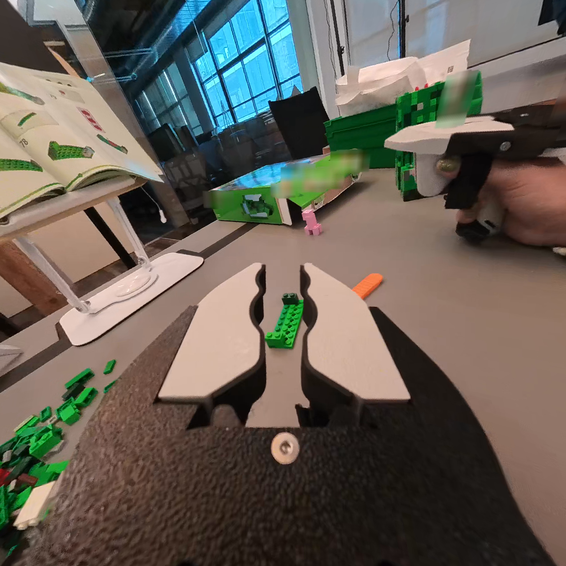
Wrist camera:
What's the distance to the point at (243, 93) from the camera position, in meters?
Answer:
4.667 meters
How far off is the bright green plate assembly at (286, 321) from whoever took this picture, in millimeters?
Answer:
237 millimeters
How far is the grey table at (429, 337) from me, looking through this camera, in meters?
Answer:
0.184 meters
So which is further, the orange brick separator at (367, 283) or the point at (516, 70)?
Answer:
the point at (516, 70)
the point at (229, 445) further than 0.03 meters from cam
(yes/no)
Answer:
yes
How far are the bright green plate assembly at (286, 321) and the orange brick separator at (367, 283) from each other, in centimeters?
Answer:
9.4 centimeters
